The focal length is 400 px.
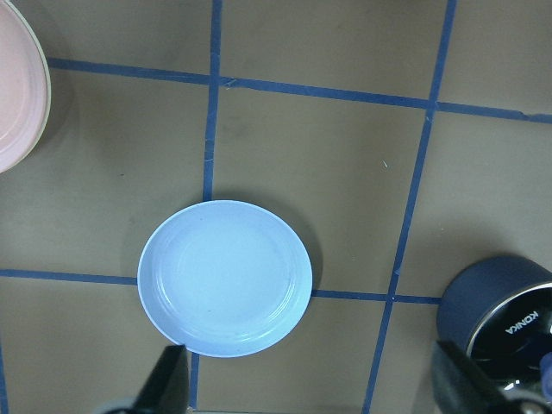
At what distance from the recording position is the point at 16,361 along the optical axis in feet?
1.662

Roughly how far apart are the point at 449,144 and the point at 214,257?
0.992 ft

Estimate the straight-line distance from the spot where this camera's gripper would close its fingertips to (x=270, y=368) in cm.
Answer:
40.7

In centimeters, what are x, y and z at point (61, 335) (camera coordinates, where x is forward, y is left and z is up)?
(50.0, 27.0, -16.1)

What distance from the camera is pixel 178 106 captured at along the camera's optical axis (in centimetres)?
42.7

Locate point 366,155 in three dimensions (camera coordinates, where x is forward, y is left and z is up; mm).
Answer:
(455, -100, 58)

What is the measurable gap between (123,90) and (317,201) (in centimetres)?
24.3

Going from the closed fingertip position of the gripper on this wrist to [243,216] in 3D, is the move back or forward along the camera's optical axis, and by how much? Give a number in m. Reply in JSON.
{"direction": "forward", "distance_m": 0.298}

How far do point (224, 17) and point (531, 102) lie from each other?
350mm

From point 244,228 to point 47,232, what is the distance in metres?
0.226

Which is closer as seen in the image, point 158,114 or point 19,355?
point 158,114

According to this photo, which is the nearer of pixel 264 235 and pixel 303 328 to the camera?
pixel 264 235

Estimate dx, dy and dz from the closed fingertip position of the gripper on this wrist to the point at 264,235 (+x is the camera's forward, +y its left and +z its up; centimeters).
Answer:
(31.0, 2.8, 2.5)

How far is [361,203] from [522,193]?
0.196 metres

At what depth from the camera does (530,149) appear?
466 millimetres

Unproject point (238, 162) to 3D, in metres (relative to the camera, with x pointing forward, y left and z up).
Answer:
(0.449, 0.044, 0.050)

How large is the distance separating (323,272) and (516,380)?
0.255 metres

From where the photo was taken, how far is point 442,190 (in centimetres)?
47.4

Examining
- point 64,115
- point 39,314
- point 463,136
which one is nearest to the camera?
point 64,115

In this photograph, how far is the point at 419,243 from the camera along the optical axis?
493mm

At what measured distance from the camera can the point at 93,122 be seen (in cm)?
42.6

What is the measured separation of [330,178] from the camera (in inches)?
18.14

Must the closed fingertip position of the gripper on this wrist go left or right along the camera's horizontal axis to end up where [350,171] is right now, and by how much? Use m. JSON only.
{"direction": "right", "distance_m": 0.072}

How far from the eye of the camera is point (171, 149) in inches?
17.32

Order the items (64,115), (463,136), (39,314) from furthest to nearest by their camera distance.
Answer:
(39,314) → (463,136) → (64,115)

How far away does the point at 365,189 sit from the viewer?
46.8 cm
